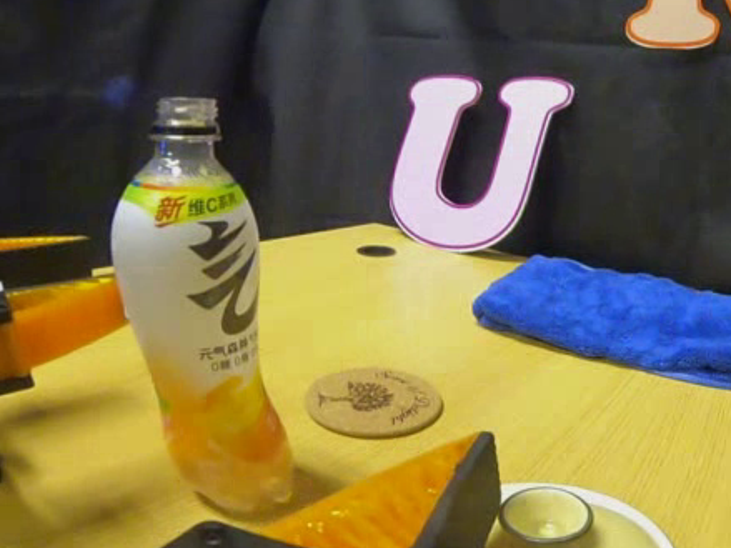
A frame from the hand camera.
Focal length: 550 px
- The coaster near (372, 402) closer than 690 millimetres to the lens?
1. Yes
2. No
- 1. Yes
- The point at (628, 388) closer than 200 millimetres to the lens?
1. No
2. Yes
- 1. No
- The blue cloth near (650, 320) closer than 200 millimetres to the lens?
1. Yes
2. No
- 2. No
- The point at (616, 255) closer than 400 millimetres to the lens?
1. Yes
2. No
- 2. No
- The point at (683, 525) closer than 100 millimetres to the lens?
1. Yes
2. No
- 2. No
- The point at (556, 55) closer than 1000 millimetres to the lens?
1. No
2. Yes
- 2. Yes
